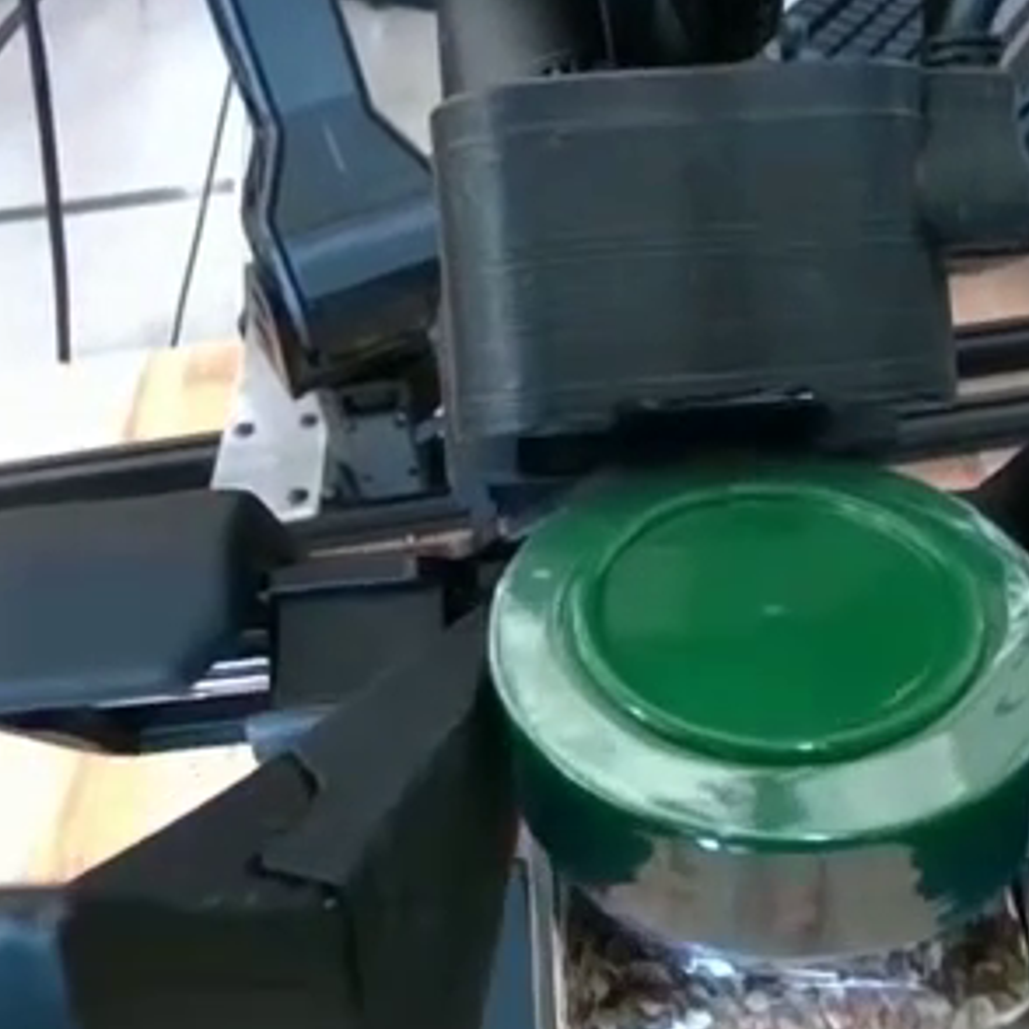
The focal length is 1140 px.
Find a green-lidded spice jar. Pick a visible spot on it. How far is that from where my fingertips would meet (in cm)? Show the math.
Where the fingertips would meet: pixel (759, 660), depth ≈ 11.0 cm
Green-lidded spice jar: pixel (778, 642), depth ≈ 8.7 cm
Forward = object depth − fingertip depth = 8.7 − 11.0 = -2.3 cm
Right of the fingertips ≈ -0.1 cm
Down from the fingertips ≈ -0.5 cm
Distance = √(forward² + right² + down²) = √((-2.3)² + (-0.1)² + (-0.5)²) = 2.4 cm
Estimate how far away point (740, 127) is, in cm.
10.2
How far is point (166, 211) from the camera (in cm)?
258.4
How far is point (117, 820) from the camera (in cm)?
40.2
